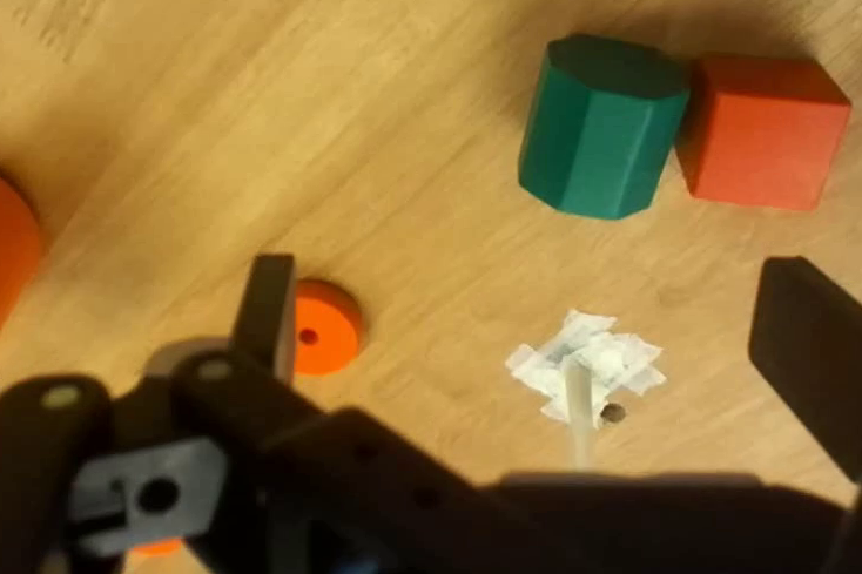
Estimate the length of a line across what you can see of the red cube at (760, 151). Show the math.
Physical span: about 4.1 cm
Edges: (752, 206), (774, 58)
Span in pixels = sqrt((774 - 752)^2 + (206 - 58)^2) = 150 px
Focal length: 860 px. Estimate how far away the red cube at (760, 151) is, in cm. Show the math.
Depth = focal length * physical span / span in pixels = 860 * 4.1 / 150 = 23.5 cm
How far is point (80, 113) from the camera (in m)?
0.284
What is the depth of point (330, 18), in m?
0.254
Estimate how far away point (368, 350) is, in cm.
31.6
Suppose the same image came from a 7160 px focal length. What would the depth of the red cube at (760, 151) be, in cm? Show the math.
Depth = focal length * physical span / span in pixels = 7160 * 4.1 / 150 = 195.7 cm
